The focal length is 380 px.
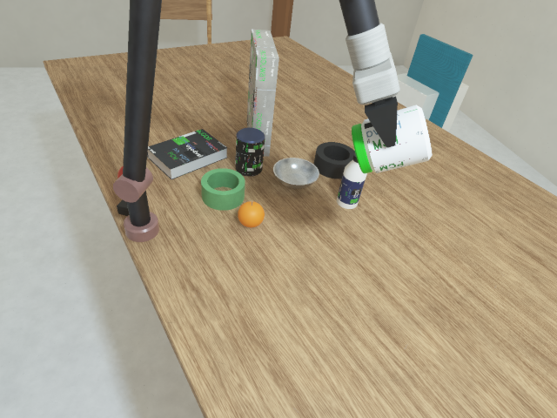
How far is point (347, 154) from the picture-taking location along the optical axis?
1086mm

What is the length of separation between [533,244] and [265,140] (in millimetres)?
728

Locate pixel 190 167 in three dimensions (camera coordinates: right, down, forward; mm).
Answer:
(-232, -109, 1004)

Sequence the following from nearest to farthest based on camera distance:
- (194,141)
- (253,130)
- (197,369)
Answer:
1. (197,369)
2. (253,130)
3. (194,141)

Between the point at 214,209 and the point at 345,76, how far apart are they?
1008mm

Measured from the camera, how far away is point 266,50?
94.5 cm

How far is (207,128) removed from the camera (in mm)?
1189

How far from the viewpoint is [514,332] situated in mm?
736

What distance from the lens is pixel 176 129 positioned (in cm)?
116.7

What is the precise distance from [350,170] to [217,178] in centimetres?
32.8

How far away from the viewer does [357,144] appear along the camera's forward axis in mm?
546

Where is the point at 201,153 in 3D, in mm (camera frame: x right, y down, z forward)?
(-206, -148, 1024)

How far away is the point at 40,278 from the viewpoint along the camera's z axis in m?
1.715

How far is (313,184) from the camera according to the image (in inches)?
40.46

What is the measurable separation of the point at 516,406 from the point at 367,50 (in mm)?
611

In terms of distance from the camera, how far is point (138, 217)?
0.781 meters

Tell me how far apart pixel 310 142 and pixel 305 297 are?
58.3 centimetres

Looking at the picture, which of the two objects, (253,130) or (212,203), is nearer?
(212,203)

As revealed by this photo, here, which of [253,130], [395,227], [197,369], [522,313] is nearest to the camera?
[197,369]

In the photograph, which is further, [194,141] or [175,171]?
[194,141]

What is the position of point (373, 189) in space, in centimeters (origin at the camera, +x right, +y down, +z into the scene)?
(25.9, -5.3, 103.7)

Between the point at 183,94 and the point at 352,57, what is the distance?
969mm

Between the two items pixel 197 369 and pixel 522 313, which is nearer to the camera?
pixel 197 369
